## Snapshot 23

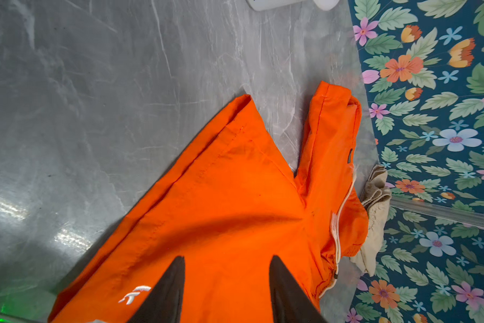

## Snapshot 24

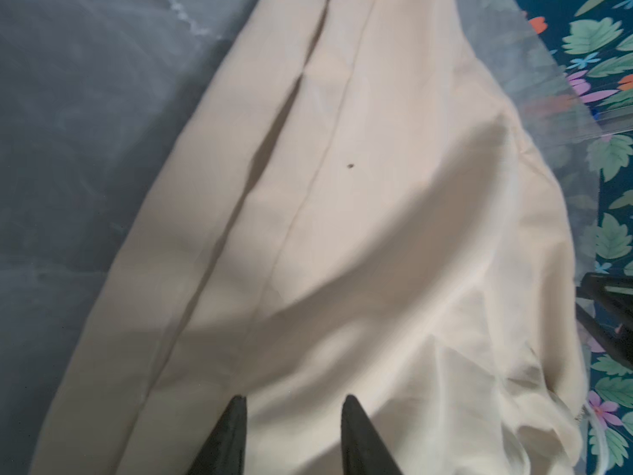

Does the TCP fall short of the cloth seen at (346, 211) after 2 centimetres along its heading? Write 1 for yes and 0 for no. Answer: 1
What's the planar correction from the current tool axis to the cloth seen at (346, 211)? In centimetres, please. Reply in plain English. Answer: To line the gripper up with the cloth seen at (346, 211), it should move 2.3 centimetres right and 4.6 centimetres up.
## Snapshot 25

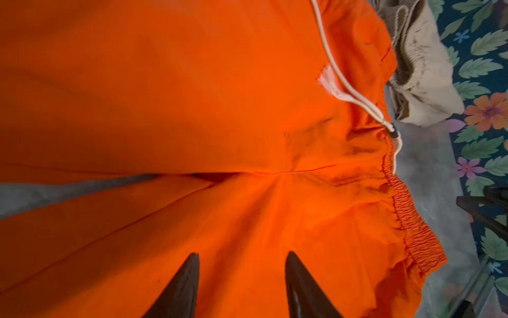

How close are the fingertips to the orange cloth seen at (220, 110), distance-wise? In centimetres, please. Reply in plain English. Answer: The gap between the jaw tips and the orange cloth seen at (220, 110) is about 12.2 centimetres.
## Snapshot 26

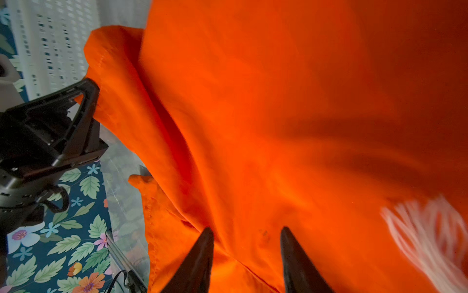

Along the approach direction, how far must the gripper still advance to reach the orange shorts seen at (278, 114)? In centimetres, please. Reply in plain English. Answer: The forward offset of the orange shorts seen at (278, 114) from the gripper's fingertips along the gripper's axis is 6.4 centimetres.
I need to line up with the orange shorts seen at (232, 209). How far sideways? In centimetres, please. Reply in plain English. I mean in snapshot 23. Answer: The lateral offset of the orange shorts seen at (232, 209) from the gripper fingertips is 0.8 centimetres right.
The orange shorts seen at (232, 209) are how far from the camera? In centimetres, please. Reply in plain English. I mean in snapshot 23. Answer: The orange shorts seen at (232, 209) appear at a camera distance of 26.7 centimetres.
